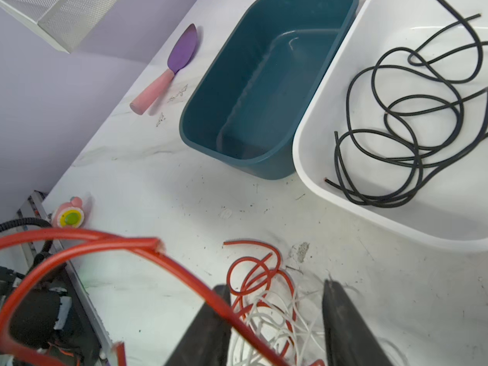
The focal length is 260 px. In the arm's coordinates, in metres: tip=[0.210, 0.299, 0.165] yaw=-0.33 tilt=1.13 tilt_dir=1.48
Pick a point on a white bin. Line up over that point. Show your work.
White bin: pixel (483, 203)
Spot straight below the gripper: (356, 318)
Error right in the picture ≈ 0.110 m
Error up in the picture ≈ 0.066 m
Picture right, in the arm's axes = (cos(yaw), sin(yaw)) = (cos(-0.33), sin(-0.33)) = (0.946, -0.324)
Picture up, in the arm's axes = (-sin(yaw), cos(yaw)) = (0.324, 0.946)
Move = error right * picture right + error up * picture up = 0.110 * (0.946, -0.324) + 0.066 * (0.324, 0.946) = (0.125, 0.027) m
Goal = tip + move = (0.210, 0.299) + (0.125, 0.027) = (0.335, 0.326) m
Length of the move = sqrt(0.125^2 + 0.027^2) = 0.128 m
Lined up to begin with (within 0.02 m)? 0.128 >= 0.02, so no
